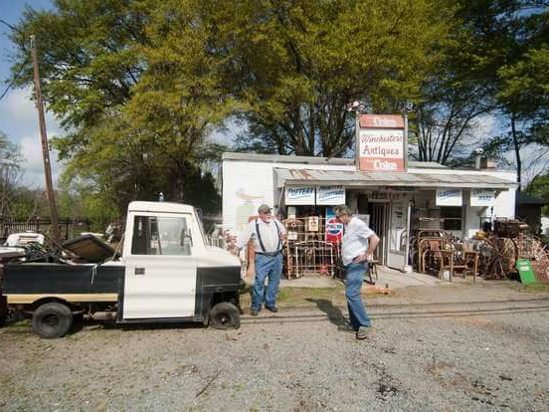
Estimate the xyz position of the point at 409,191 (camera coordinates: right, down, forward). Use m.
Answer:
(4.48, -0.48, 10.40)

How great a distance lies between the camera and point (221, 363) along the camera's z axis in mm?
3759

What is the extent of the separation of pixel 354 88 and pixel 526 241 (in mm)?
10020

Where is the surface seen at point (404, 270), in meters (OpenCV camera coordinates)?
(3.99, 1.97, 9.63)

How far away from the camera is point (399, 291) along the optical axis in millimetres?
7538

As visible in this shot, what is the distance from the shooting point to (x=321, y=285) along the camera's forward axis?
26.0 ft

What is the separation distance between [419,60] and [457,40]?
3730 mm

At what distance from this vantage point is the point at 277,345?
14.2 ft

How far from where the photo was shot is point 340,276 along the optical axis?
875 centimetres

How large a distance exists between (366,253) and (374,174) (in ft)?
20.3

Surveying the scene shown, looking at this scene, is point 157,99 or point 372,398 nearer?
point 372,398

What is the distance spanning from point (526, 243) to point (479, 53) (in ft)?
38.3

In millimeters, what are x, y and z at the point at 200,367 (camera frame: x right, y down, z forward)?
(-869, 1896, 3654)

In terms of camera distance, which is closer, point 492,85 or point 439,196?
point 439,196

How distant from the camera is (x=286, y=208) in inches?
380

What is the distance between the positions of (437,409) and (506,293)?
6234 mm

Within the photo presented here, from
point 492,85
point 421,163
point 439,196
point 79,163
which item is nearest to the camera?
point 439,196

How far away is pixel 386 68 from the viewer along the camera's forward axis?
1506 cm

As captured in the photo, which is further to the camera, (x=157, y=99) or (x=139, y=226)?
(x=157, y=99)

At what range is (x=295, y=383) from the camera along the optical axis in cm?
336

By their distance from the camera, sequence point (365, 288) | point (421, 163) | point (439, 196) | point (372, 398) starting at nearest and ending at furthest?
point (372, 398) → point (365, 288) → point (439, 196) → point (421, 163)

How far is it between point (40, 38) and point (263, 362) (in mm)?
22447

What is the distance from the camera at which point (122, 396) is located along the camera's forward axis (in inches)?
120
